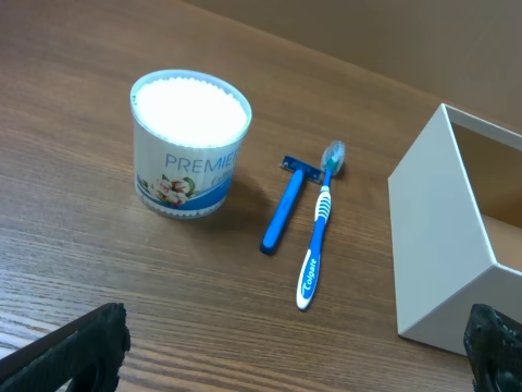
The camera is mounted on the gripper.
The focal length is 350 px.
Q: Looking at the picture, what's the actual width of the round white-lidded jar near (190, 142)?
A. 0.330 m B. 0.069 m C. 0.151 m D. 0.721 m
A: B
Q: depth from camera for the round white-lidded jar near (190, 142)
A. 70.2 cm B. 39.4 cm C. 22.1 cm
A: C
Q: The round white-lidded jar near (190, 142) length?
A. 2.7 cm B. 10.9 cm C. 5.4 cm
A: B
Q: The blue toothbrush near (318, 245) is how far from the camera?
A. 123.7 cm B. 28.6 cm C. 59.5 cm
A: B
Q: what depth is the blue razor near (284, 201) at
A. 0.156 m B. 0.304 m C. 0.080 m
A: B
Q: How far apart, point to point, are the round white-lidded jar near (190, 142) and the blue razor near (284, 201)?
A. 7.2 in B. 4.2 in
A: B
